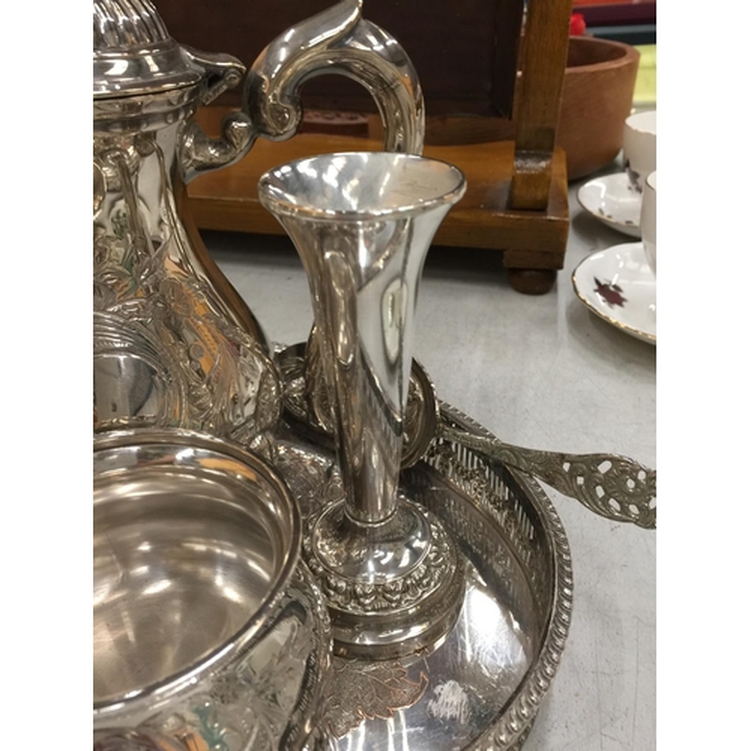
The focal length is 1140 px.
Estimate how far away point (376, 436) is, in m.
0.435
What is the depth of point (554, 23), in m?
0.602
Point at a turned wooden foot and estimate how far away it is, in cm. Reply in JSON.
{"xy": [532, 280], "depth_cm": 68.0}
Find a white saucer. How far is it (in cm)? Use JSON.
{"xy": [619, 289], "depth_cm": 65.1}
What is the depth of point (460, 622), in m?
0.454
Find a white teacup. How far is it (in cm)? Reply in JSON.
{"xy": [649, 221], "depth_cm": 60.4}
